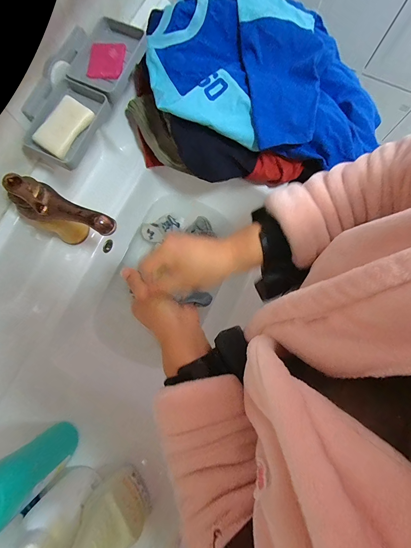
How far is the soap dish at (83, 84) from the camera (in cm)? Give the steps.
Edges: (123, 23), (39, 155)
Actual size ≈ 25.2 cm
Apparent size = sqrt((123 - 39)^2 + (155 - 23)^2) = 156 px
Focal length ≈ 280 px
Distance from the camera = focal length * actual size / apparent size = 280 * 25.2 / 156 = 45.2 cm
